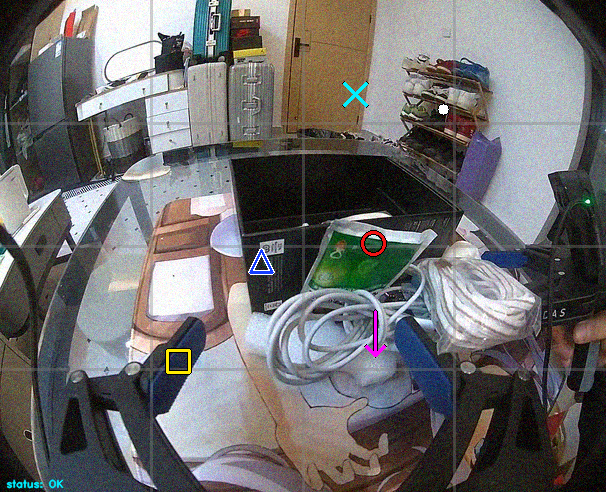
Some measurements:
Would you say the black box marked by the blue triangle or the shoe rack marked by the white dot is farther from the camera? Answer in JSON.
{"answer": "shoe rack"}

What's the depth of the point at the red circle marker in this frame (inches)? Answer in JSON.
{"answer_in": 4.4}

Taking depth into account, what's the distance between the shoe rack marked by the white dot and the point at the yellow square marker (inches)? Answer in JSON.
{"answer_in": 74.1}

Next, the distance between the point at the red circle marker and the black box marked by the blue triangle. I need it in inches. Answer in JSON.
{"answer_in": 2.3}

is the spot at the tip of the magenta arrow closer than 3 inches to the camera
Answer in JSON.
{"answer": false}

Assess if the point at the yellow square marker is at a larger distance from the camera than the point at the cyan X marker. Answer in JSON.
{"answer": false}

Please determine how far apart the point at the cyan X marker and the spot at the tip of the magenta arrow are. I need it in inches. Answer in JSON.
{"answer_in": 106.1}

